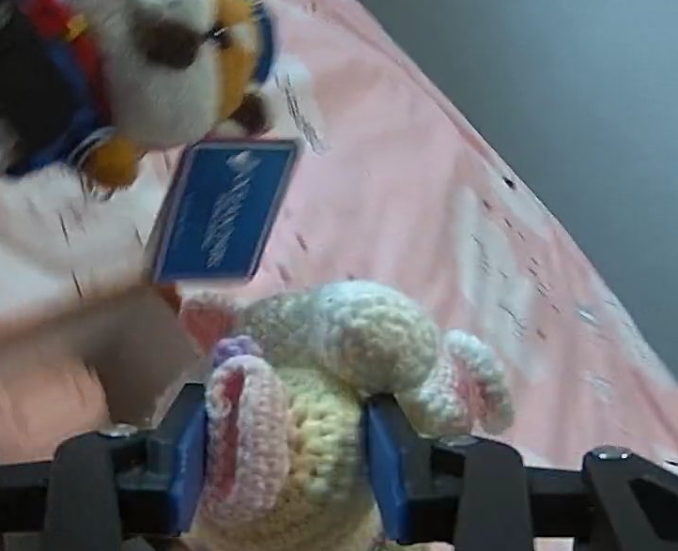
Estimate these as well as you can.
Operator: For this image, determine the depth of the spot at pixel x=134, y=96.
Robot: Approximately 16.3 centimetres.
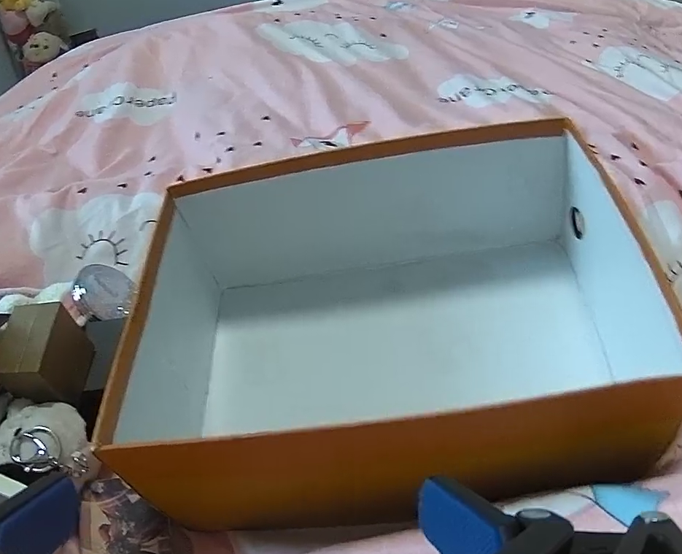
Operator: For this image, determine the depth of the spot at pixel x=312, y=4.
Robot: Approximately 111.5 centimetres.
